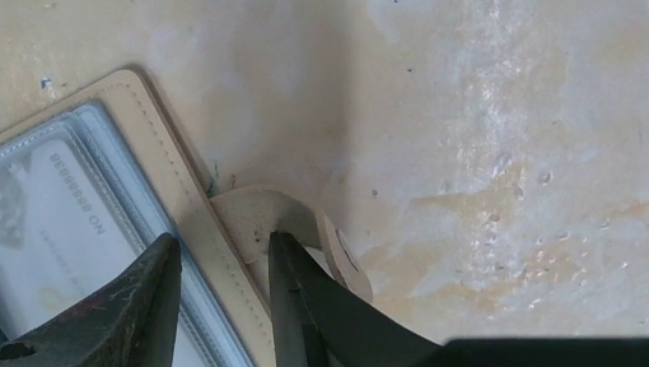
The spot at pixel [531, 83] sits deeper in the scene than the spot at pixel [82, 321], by 0.052 meters.
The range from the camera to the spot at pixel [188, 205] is 0.150 meters.
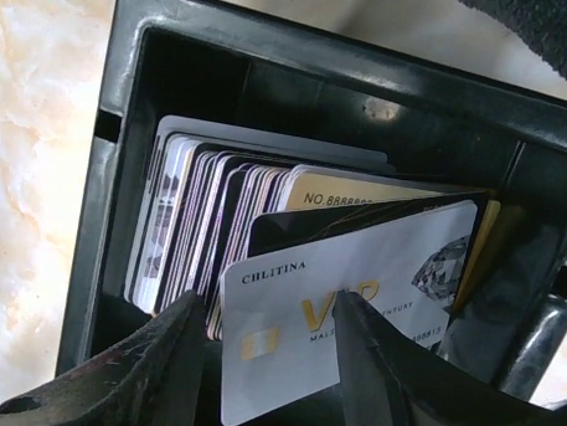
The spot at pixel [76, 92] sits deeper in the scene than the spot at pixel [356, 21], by 0.033 meters.
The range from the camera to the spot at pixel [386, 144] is 0.180 meters.
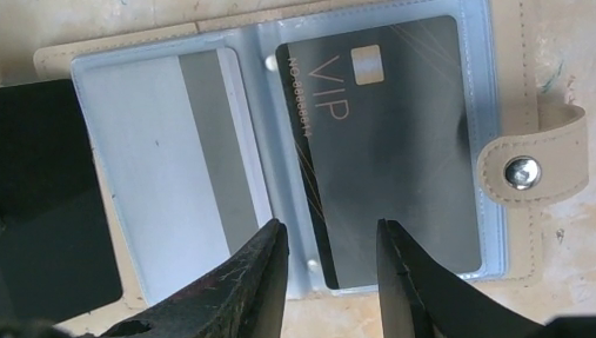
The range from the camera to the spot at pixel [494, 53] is 0.144 meters.
